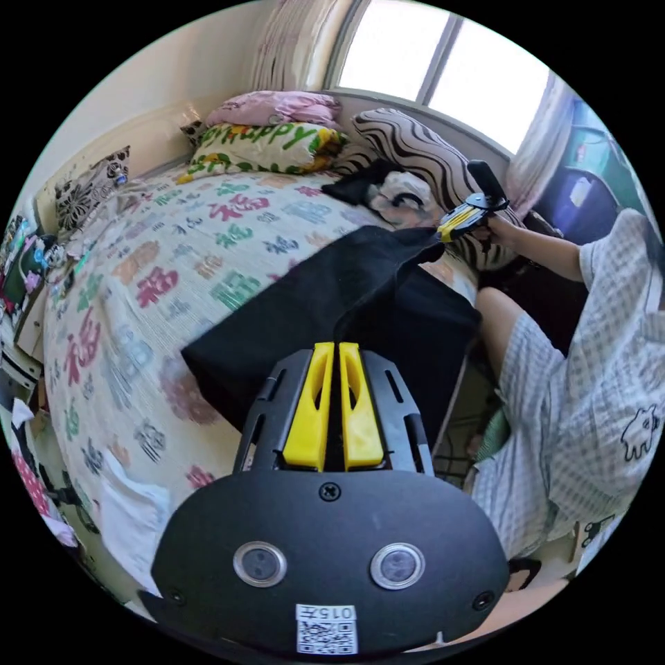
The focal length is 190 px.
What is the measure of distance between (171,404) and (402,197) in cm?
88.8

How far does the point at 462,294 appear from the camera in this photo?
53.9cm

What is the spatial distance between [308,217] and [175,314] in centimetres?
48.5

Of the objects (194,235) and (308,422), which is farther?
(194,235)

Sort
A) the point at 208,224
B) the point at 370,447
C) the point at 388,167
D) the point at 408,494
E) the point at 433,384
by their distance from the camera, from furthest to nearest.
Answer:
the point at 388,167 → the point at 208,224 → the point at 433,384 → the point at 370,447 → the point at 408,494

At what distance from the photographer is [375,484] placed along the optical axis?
4.6 centimetres

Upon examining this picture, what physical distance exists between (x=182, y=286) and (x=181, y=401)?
27.2 centimetres

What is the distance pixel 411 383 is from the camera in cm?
36.6

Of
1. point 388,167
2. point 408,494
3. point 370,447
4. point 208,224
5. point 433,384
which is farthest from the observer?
point 388,167

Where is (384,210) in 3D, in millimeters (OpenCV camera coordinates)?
(187, -494, 642)

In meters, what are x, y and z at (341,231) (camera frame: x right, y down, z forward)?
(0.014, -0.337, 0.553)

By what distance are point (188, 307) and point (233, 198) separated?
21.44 inches

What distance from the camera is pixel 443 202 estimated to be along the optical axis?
57.3cm

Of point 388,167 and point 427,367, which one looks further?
point 388,167

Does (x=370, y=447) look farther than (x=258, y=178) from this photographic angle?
No

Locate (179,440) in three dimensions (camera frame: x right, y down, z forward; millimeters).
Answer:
(-264, 170, 233)

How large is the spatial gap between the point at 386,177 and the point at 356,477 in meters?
0.962

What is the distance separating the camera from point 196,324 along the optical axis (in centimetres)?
33.2

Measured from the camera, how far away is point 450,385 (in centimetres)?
38.9

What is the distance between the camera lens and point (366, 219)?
0.631m

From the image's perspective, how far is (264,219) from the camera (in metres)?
0.516

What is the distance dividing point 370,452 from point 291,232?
0.580 meters

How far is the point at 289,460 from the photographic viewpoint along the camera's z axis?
60mm
